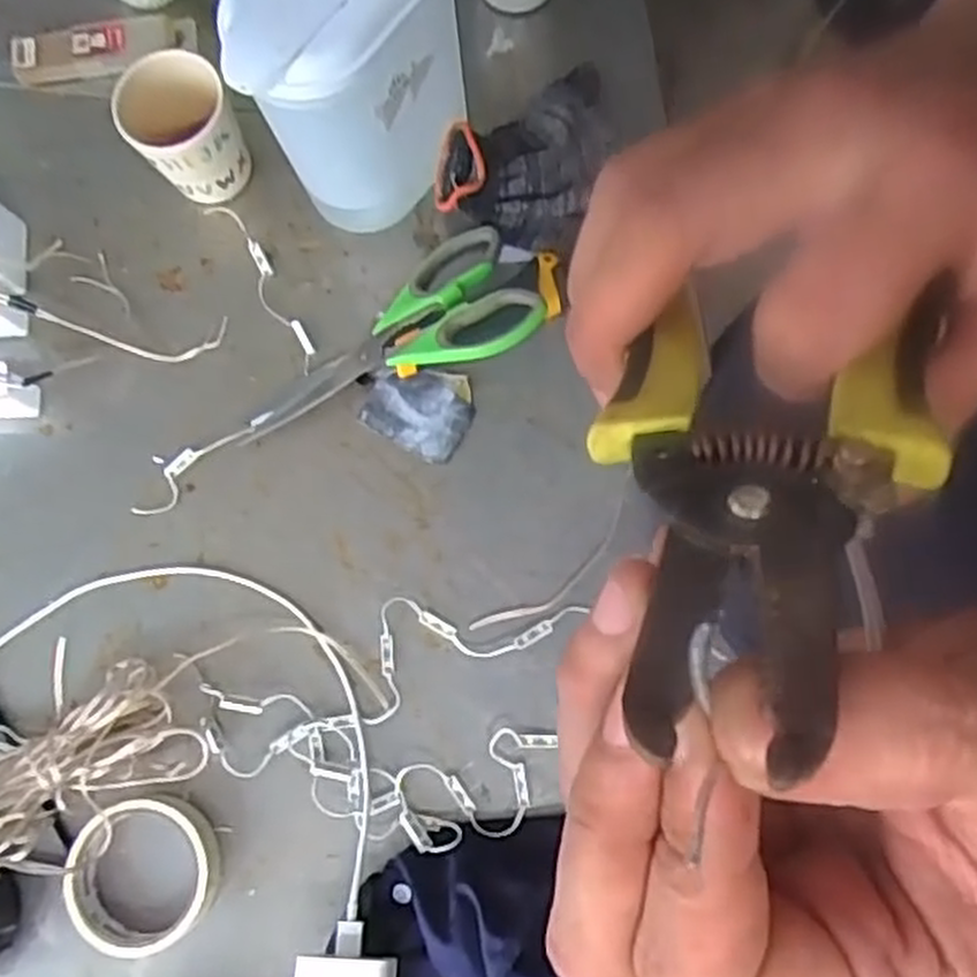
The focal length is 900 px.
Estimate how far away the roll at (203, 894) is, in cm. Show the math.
Endpoints: (138, 797), (138, 959)
Actual size ≈ 10.0 cm
Size in pixels = 959 - 797 = 162 px
Distance = focal length × actual size / size in pixels = 900 × 10.0 / 162 = 55.6 cm
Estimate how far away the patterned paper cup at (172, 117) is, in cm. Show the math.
Endpoints: (130, 65), (248, 183)
Actual size ≈ 11.5 cm
Size in pixels = √((248 - 130)² + (183 - 65)²) = 167 px
Distance = focal length × actual size / size in pixels = 900 × 11.5 / 167 = 62.0 cm
